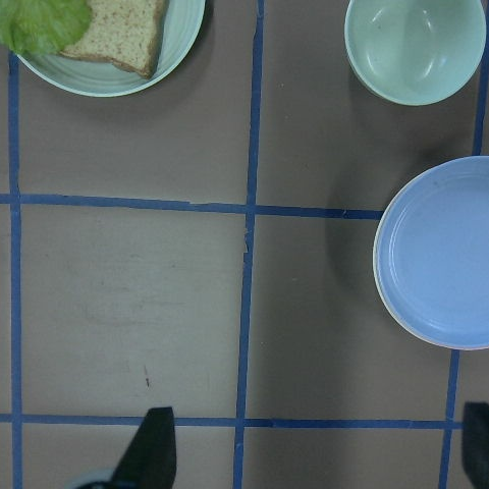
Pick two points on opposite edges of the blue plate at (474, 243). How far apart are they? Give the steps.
Real size ≈ 20.4 cm
Edges: (472, 157), (472, 348)
Size in the image = 348 − 157 = 191 px
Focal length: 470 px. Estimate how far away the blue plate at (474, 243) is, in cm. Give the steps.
Distance = focal length × real size / size in the image = 470 × 20.4 / 191 = 50.2 cm
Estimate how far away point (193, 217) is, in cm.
50.6
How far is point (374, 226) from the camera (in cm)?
52.0
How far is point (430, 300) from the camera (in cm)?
52.1
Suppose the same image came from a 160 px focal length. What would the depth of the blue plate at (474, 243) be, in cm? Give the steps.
Distance = focal length × real size / size in the image = 160 × 20.4 / 191 = 17.1 cm
